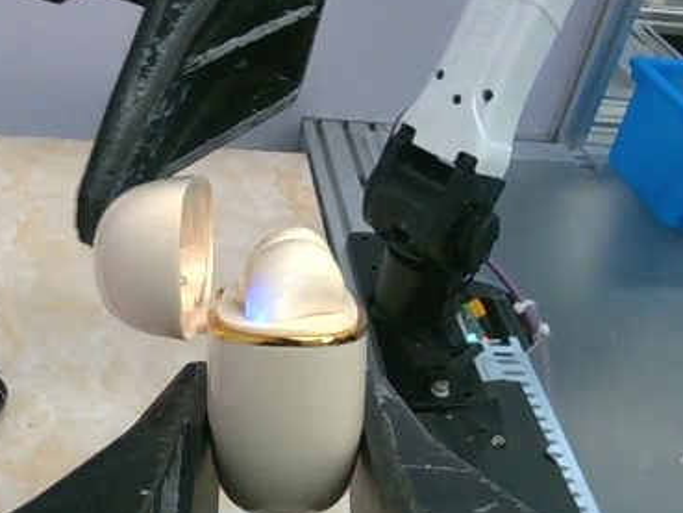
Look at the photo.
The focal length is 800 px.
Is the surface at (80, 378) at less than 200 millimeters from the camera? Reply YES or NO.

NO

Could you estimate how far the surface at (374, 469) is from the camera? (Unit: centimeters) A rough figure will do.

10 centimeters

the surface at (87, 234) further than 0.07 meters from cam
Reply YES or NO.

YES

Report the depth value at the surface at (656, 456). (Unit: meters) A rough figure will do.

0.56 meters

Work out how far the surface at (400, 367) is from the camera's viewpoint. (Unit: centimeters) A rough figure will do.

57 centimeters

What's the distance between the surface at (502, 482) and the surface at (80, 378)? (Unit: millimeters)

285 millimeters

